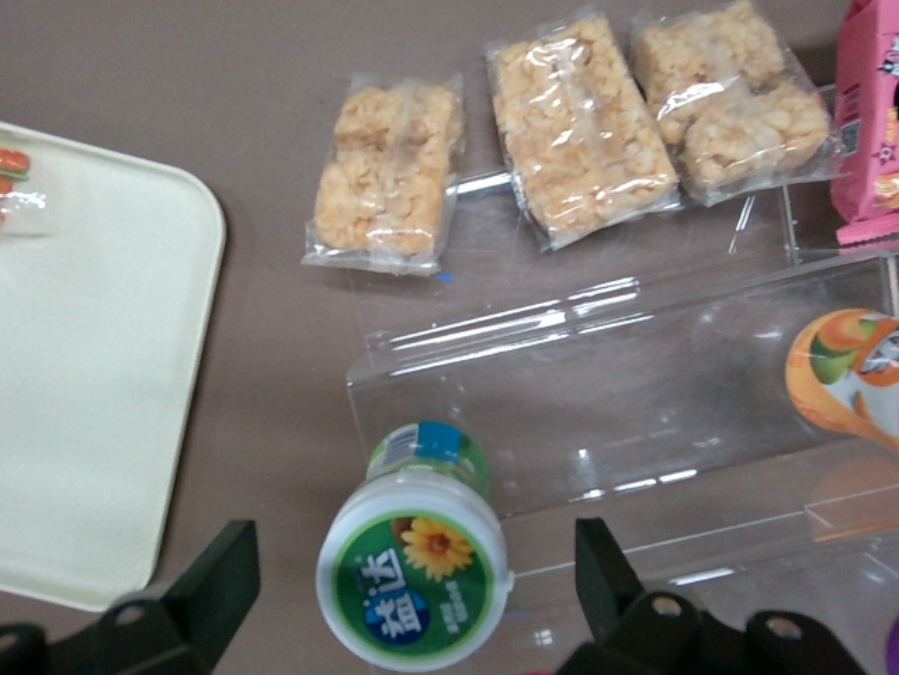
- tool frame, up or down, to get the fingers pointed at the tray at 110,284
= up
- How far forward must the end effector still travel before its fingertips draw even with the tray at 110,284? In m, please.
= 0.16
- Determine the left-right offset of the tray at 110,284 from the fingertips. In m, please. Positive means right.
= -0.19
